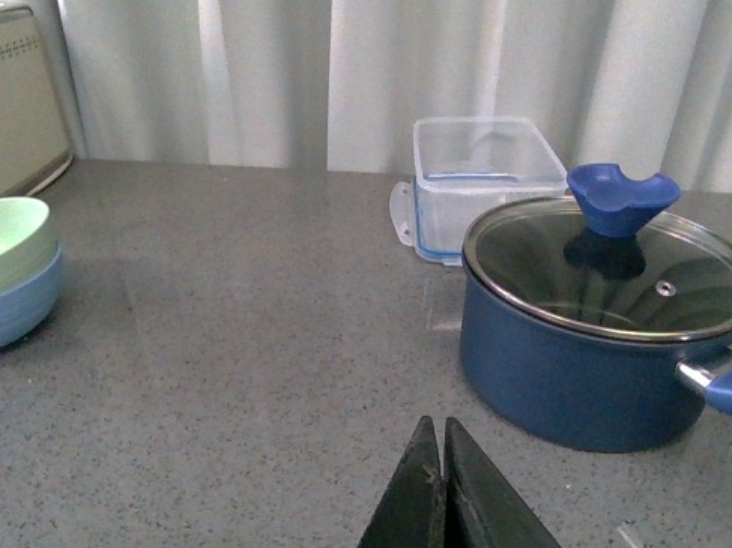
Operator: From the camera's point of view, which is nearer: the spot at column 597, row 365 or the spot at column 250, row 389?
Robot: spot at column 597, row 365
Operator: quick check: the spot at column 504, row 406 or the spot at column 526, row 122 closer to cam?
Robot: spot at column 504, row 406
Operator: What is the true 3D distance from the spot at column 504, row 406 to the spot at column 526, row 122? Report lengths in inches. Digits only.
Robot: 16.8
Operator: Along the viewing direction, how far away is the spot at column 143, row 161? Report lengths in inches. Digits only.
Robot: 30.2
